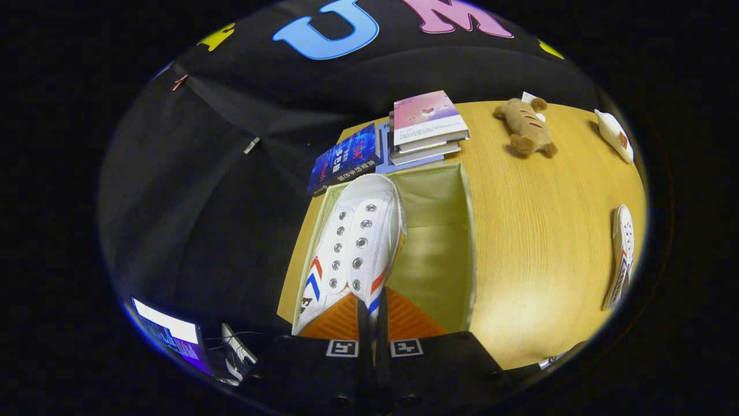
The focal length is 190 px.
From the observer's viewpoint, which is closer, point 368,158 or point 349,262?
point 349,262

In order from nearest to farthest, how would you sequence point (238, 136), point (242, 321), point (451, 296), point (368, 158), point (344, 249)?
point (344, 249) < point (451, 296) < point (368, 158) < point (242, 321) < point (238, 136)

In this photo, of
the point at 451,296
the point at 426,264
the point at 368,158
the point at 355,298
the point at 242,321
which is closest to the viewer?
the point at 355,298

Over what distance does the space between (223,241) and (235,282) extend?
0.730 ft

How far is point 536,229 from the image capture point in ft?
0.794

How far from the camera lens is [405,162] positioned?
41.7cm

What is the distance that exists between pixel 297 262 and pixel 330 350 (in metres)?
0.458

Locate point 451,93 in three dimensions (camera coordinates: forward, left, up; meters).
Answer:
(0.500, -0.275, 0.501)

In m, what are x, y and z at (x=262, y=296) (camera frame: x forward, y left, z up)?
(0.739, 0.550, -0.457)

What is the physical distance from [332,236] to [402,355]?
122mm

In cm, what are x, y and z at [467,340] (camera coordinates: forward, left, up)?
(6.1, -4.3, -6.6)

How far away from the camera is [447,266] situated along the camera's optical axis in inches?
11.52

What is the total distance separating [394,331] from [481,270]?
0.250 metres

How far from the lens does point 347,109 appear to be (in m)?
0.665

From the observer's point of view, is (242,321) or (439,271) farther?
(242,321)

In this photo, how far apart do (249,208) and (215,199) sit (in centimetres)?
18.9

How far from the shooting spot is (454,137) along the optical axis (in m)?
0.332

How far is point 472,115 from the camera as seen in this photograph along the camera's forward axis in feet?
1.497

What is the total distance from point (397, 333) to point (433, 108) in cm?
50.7

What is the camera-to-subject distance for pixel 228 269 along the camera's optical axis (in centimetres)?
62.9

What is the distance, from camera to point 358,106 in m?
0.644

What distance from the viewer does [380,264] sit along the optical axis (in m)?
0.131

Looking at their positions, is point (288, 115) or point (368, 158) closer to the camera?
point (368, 158)
